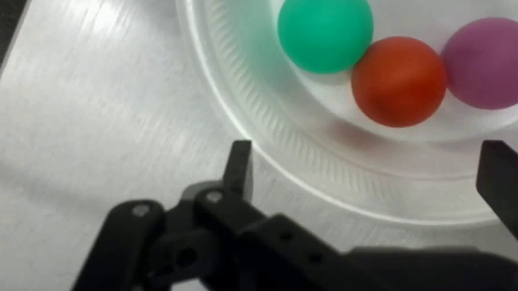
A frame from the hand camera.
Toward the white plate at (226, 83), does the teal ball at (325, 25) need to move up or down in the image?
Down.
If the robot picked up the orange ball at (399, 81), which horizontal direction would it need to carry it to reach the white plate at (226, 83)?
Left.
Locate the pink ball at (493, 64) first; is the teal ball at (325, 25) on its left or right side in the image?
Left.
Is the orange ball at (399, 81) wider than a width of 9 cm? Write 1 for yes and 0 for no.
0
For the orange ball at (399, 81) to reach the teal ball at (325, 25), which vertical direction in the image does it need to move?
Up.
